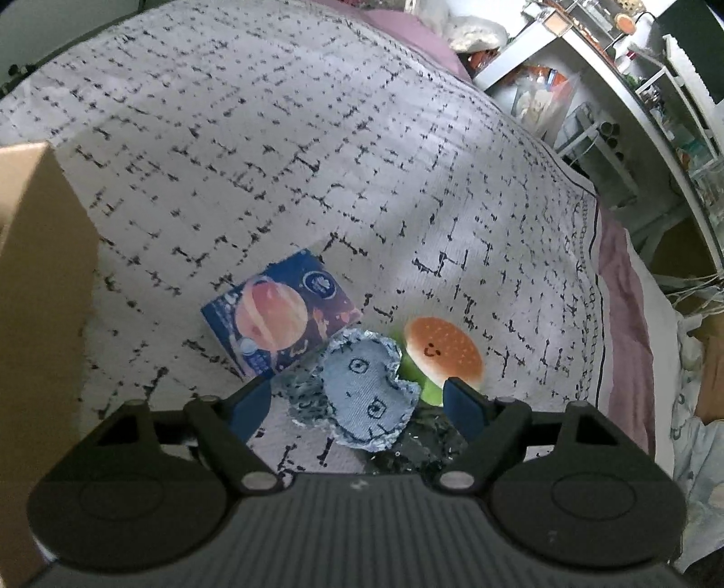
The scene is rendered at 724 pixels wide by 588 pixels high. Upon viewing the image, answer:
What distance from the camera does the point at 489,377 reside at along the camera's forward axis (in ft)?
0.759

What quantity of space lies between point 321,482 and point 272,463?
0.115m

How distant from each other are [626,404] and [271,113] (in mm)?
514

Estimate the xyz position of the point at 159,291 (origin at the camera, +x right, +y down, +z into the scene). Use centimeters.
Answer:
(-11.6, -0.6, 17.1)

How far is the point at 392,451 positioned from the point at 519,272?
21.5cm

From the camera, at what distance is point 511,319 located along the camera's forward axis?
26.5cm

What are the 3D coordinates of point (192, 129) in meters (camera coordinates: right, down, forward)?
(-0.131, -0.137, 0.218)

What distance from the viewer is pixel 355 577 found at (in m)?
0.037

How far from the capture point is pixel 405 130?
32.2 centimetres

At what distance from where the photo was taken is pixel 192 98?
0.232 m

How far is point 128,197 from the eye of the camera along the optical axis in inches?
7.16

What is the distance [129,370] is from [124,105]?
229 mm

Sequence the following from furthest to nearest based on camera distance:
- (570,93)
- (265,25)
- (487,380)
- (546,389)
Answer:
1. (570,93)
2. (265,25)
3. (546,389)
4. (487,380)

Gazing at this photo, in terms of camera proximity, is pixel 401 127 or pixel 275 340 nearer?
pixel 275 340

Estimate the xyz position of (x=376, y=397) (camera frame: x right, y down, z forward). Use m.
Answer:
(0.009, 0.048, 0.164)

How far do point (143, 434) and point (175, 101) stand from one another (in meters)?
0.281

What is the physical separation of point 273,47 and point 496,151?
1.011ft

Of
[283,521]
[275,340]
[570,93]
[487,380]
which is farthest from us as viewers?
[570,93]

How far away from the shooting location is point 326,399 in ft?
0.567

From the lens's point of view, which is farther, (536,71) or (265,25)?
(536,71)

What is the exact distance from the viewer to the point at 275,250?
205 millimetres

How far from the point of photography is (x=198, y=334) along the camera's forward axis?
0.564ft

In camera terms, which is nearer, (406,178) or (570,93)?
(406,178)
